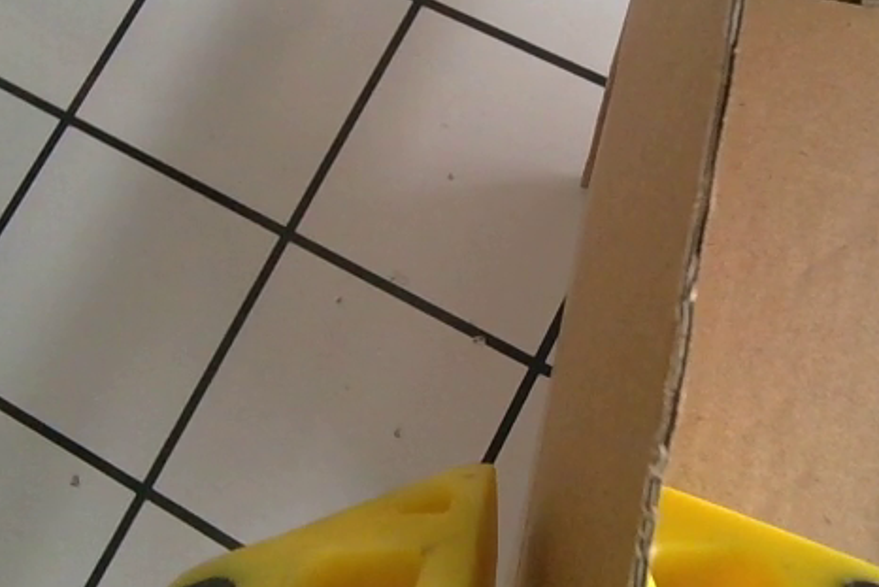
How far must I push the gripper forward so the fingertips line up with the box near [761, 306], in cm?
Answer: For the fingertips to be even with the box near [761, 306], the arm must advance 1.8 centimeters.
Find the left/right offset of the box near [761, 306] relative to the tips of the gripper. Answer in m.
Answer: The left/right gap between the gripper fingers and the box near [761, 306] measures 0.031 meters to the right.
